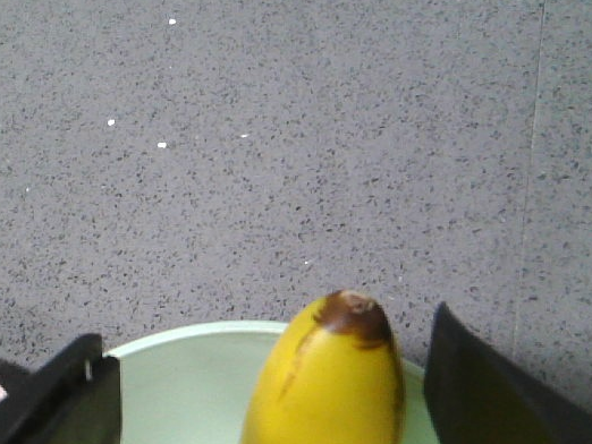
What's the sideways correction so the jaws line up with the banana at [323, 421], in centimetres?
1.2 cm to the right
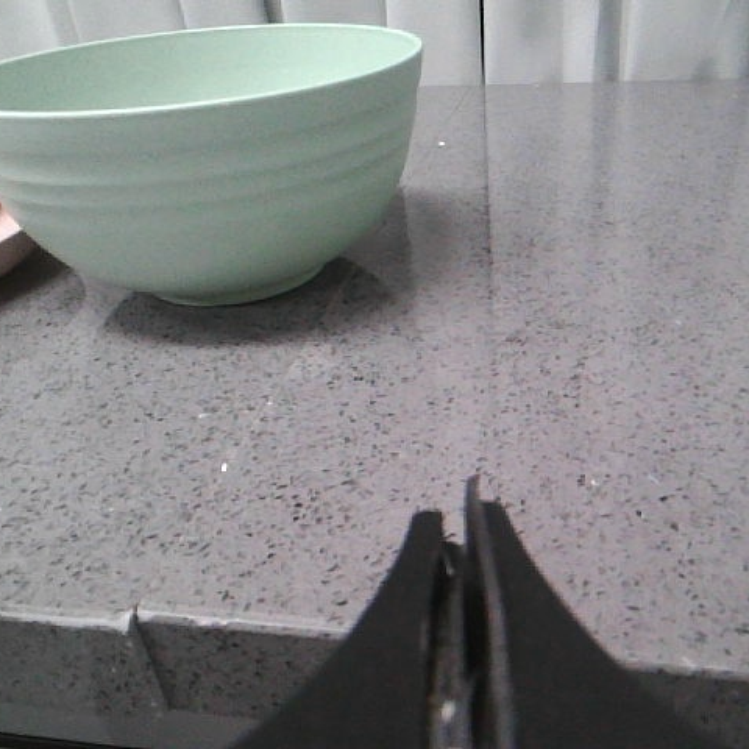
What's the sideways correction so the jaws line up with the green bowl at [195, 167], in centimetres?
9.0 cm to the left
